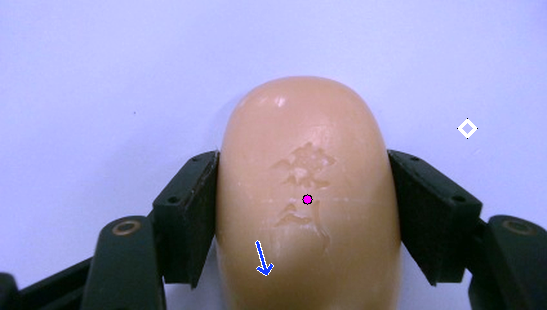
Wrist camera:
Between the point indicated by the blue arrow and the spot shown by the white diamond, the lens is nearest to the point indicated by the blue arrow.
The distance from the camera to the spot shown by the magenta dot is 7.3 cm.
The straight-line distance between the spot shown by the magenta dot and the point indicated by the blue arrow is 2.1 cm.
